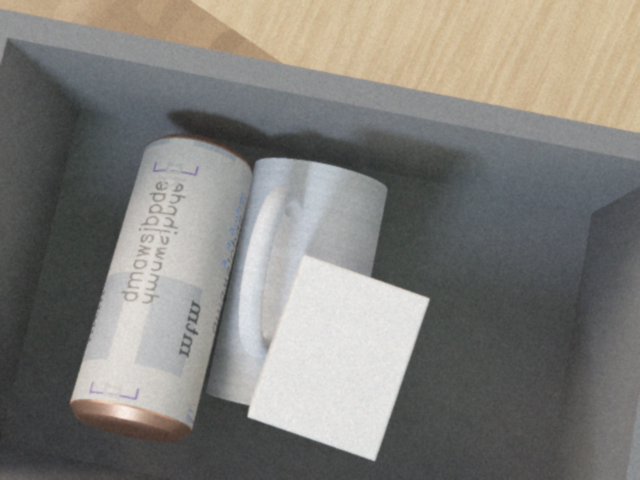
Give me the width of the box located at (338, 357), please. Use millimetres. A rough figure will do. Use a full sentence.
For the box located at (338, 357), the width is 50 millimeters.

What length does the can located at (164, 291) have in millimetres? A rough figure will do. Use a full sentence.
The overall length of the can located at (164, 291) works out to 138 millimeters.

What's the minimum gripper opening that fits around the can located at (164, 291) in millimetres? A rough figure will do. Use a full sentence.
From the image, the width of the can located at (164, 291) is estimated at 52 millimeters.

